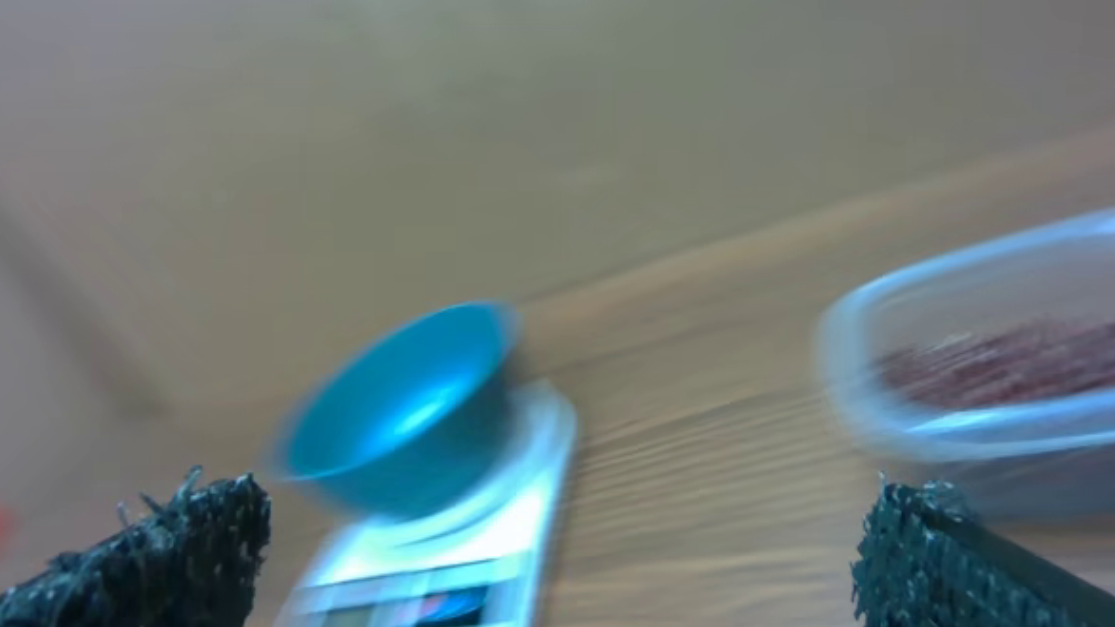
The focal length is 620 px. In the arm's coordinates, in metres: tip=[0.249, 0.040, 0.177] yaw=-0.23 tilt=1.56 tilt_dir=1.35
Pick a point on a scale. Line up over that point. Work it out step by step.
Scale: pixel (439, 572)
Going straight down, the gripper lands: below the picture
Offset right in the picture ≈ -0.161 m
Offset up in the picture ≈ 0.175 m
Picture right, in the arm's axes = (cos(yaw), sin(yaw)) = (cos(-0.23), sin(-0.23)) = (0.974, -0.228)
Picture up, in the arm's axes = (-sin(yaw), cos(yaw)) = (0.228, 0.974)
Move = offset right × picture right + offset up × picture up = -0.161 × (0.974, -0.228) + 0.175 × (0.228, 0.974) = (-0.117, 0.207) m
New position = tip + move = (0.249, 0.040) + (-0.117, 0.207) = (0.132, 0.247) m
Distance to move = √((-0.117)² + 0.207²) = 0.238 m
Lined up already (within 0.02 m)? 0.238 ≥ 0.02, so no
